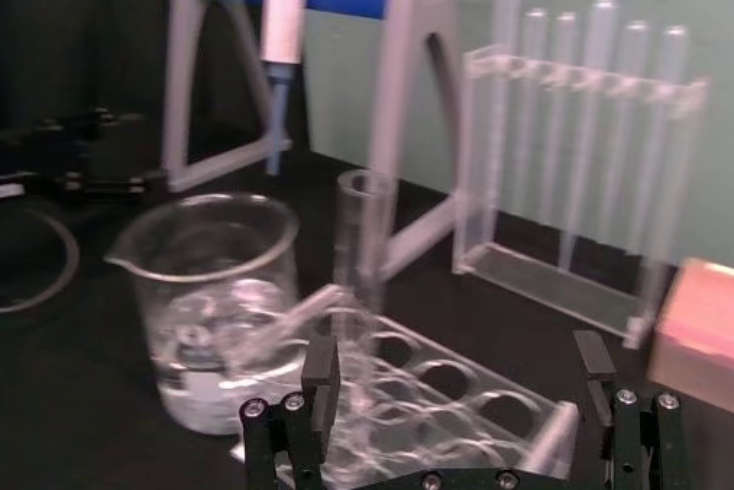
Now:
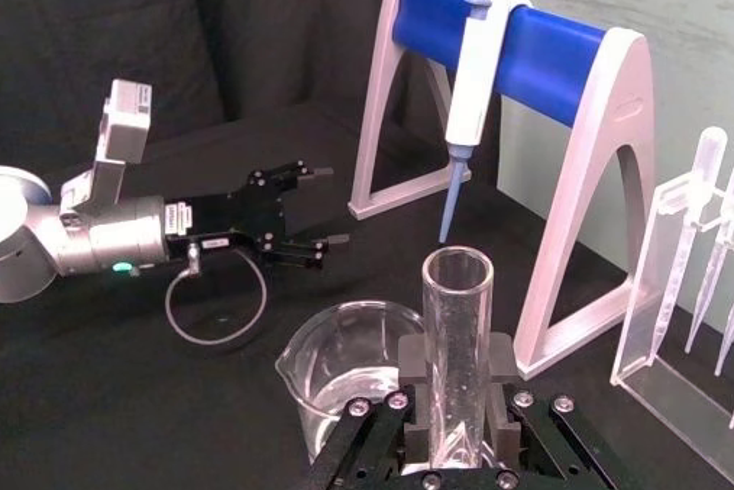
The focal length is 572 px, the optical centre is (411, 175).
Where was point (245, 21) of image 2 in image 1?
[8, 13]
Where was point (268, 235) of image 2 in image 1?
[71, 174]
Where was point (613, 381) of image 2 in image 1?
[456, 271]
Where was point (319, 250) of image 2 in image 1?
[138, 185]
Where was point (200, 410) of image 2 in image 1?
[3, 389]
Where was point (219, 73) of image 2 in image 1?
out of view
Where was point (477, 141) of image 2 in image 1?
[295, 61]
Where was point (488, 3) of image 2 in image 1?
out of view
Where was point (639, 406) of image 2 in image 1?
[485, 282]
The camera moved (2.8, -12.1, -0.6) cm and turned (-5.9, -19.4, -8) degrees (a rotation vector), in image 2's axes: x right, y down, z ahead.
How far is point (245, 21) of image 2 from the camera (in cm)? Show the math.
In image 1: (8, 13)
Lens distortion: small
Corrected for the turn = (8, 13) rotated by (5.9, 19.4, 8) degrees = (266, -60)
Shift in y = -60 - 21 = -81 px
Pixels from centre = -60 - 175 = -235 px
Depth = (focal length · move down - pixels from centre · move ahead) / shift = (572 · (-12.1) - (-235) · (-0.6)) / (-81) = (-6921.2 - 141) / (-81) = -7062.2 / (-81) = 87.2 cm
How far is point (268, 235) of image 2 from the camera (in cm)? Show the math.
In image 1: (71, 174)
Lens distortion: small
Corrected for the turn = (71, 174) rotated by (5.9, 19.4, 8) degrees = (301, 89)
Shift in y = 89 - 235 = -146 px
Pixels from centre = 89 - 175 = -86 px
Depth = (focal length · move down - pixels from centre · move ahead) / shift = (572 · (-12.1) - (-86) · (-0.6)) / (-146) = (-6921.2 - 51.6) / (-146) = -6972.8 / (-146) = 47.8 cm
